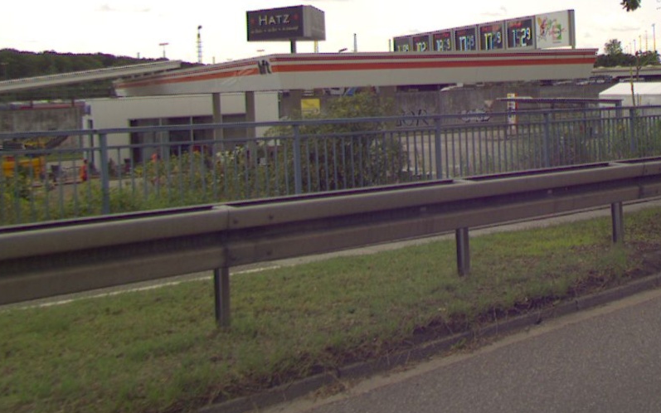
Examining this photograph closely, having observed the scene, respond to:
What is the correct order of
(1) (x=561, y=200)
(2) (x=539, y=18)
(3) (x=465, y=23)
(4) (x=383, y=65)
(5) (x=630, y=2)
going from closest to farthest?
(1) (x=561, y=200) → (5) (x=630, y=2) → (4) (x=383, y=65) → (2) (x=539, y=18) → (3) (x=465, y=23)

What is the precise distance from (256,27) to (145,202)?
24.9 metres

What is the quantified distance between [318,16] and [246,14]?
2.85 metres

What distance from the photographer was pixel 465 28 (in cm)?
2788

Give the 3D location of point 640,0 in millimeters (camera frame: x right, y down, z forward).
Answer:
(3411, -2163, 8561)

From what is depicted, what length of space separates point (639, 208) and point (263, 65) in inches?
493

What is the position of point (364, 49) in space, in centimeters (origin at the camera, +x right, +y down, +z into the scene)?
(83, -366, 1980)

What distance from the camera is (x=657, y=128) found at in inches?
538

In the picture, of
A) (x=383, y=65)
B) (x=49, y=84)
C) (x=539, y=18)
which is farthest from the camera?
(x=49, y=84)

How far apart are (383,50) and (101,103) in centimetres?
3442

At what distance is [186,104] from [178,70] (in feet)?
76.5

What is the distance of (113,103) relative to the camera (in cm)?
5121

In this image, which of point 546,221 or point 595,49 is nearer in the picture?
point 546,221

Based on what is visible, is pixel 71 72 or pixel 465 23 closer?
pixel 465 23

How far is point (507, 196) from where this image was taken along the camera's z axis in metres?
5.94

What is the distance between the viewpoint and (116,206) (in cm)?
871

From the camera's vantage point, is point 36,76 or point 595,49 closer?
point 595,49

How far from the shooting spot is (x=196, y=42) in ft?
235

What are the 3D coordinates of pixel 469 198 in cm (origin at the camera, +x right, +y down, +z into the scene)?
(98, -5, 570)

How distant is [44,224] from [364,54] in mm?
12608

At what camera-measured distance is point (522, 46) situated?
80.8ft

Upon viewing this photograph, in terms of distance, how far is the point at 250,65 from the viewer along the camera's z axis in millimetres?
21339

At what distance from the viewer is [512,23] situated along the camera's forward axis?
24900mm
